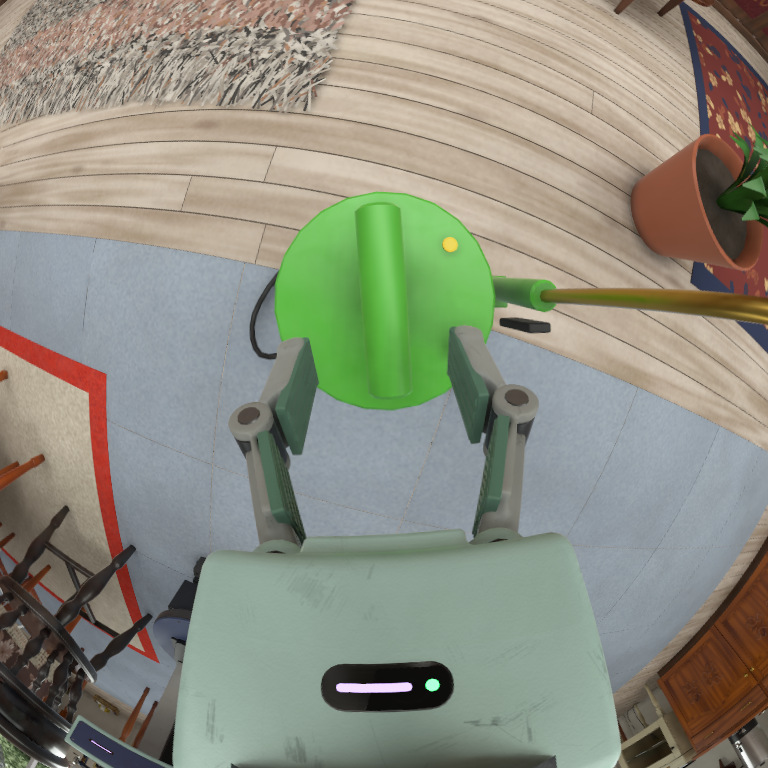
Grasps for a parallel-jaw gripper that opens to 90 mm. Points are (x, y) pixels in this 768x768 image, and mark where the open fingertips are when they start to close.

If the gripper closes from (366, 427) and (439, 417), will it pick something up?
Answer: No

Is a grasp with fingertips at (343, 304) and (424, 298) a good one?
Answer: Yes

